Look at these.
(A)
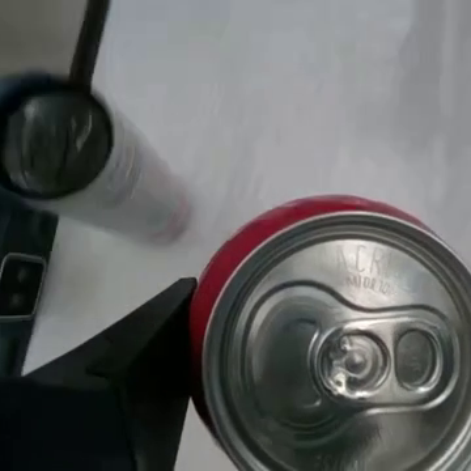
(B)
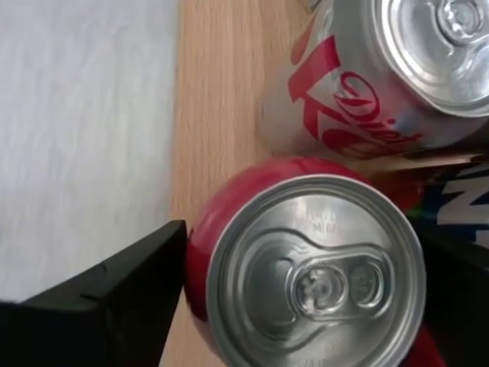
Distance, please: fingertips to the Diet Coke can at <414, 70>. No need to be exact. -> about 6 cm
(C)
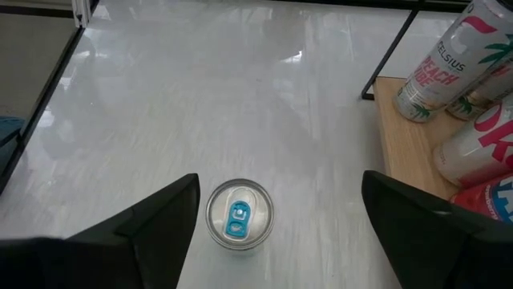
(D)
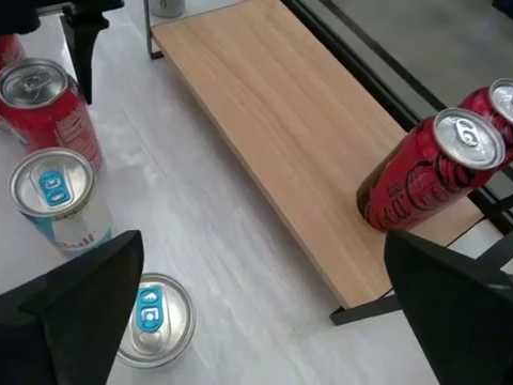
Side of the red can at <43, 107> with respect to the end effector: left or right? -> left
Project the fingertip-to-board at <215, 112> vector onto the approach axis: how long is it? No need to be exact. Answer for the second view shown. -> about 11 cm
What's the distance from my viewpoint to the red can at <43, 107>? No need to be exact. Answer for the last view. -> about 27 cm
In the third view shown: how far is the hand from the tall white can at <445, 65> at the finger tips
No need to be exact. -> about 26 cm
